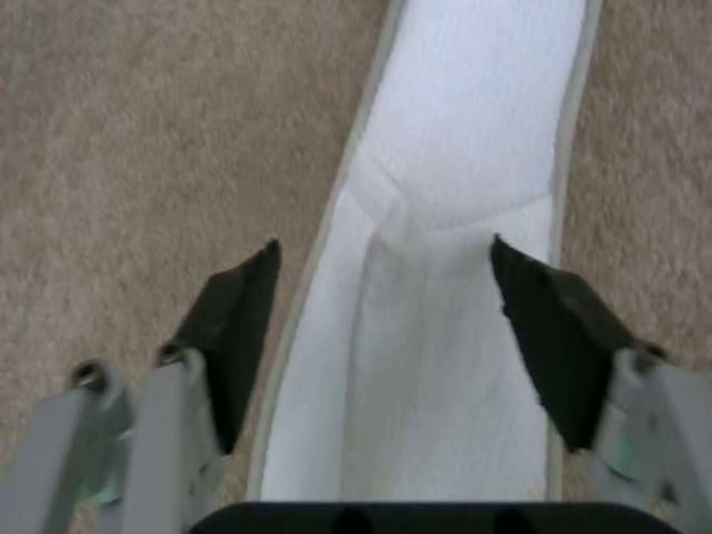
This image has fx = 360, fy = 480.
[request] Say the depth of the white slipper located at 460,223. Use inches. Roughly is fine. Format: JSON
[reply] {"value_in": 6}
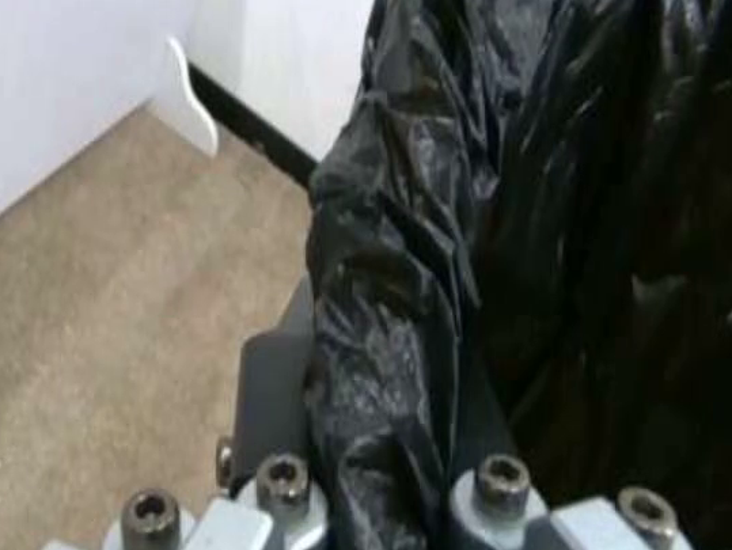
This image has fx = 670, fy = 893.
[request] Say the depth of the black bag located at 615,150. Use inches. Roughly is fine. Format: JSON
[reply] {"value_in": 8}
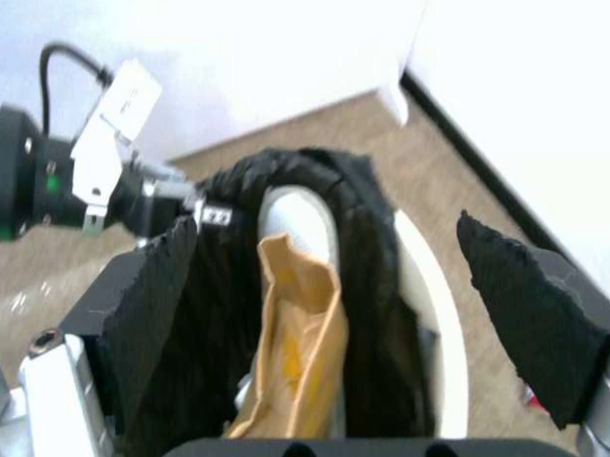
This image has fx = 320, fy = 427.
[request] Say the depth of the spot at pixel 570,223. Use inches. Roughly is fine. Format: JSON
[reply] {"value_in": 32}
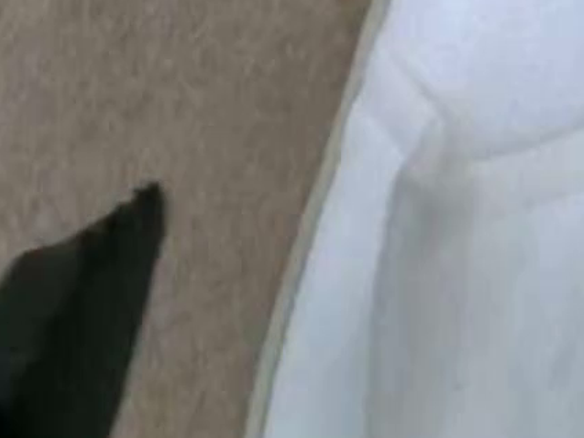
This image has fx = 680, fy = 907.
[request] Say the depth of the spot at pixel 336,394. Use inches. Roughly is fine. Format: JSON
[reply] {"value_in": 8}
